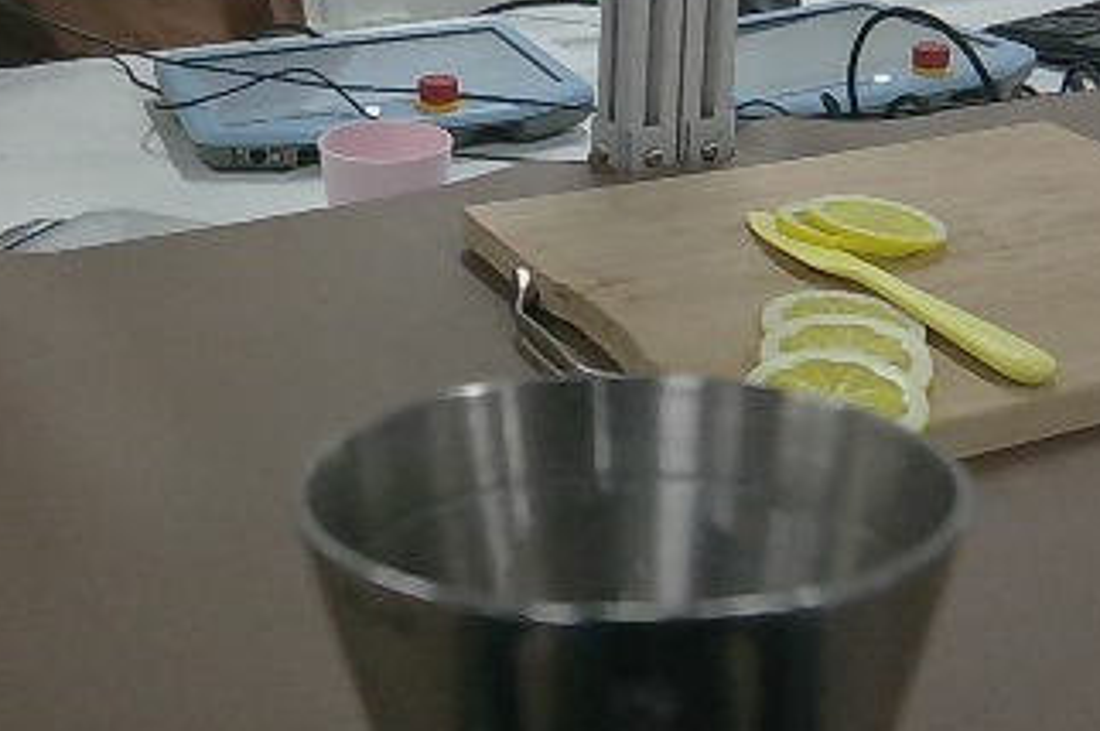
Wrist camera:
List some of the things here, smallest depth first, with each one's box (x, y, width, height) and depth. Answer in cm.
1. lemon slice: [745, 348, 184, 82]; 51.2 cm
2. yellow knife: [748, 212, 311, 174]; 53.3 cm
3. lemon slice: [758, 314, 175, 75]; 53.9 cm
4. lemon slice: [758, 287, 168, 48]; 58.3 cm
5. lemon slice: [775, 195, 171, 61]; 63.9 cm
6. pink cup: [318, 120, 133, 85]; 91.7 cm
7. light blue electronic device: [154, 17, 440, 154]; 114.4 cm
8. light blue electronic device: [734, 0, 305, 120]; 127.3 cm

